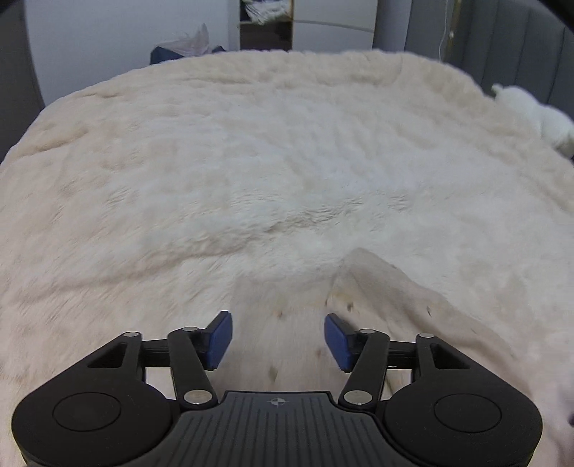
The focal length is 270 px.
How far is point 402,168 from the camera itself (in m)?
0.432

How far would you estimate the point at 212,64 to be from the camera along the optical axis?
71.8 centimetres

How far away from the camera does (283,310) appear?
0.807 feet

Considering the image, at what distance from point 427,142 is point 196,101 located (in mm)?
558

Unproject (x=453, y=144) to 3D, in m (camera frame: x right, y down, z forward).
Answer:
(0.428, -0.234, 0.526)

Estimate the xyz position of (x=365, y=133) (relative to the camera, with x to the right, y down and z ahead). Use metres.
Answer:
(0.179, -0.226, 0.514)

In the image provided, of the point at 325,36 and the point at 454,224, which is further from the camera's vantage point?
the point at 325,36

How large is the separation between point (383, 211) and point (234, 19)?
1.761 metres

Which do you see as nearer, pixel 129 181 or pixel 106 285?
pixel 106 285

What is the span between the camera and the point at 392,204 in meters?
0.365

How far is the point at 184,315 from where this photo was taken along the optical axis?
23.6 cm

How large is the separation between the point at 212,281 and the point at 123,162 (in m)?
0.301

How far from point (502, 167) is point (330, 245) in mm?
562

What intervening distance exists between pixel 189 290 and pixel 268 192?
175mm

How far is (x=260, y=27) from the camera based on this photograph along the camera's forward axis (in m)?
1.307

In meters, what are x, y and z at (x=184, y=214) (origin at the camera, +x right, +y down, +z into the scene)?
(-0.122, -0.032, 0.321)

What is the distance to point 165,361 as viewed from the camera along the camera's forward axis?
0.257 ft

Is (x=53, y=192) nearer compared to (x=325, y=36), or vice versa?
(x=53, y=192)

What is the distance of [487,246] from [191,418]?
1.427 feet

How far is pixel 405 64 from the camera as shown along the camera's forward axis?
0.806 m

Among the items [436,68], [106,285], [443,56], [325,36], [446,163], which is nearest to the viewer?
[106,285]

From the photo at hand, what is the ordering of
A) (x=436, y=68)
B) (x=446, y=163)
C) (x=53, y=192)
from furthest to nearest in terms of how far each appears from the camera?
(x=436, y=68) > (x=446, y=163) > (x=53, y=192)

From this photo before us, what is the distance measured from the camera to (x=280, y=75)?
0.727m
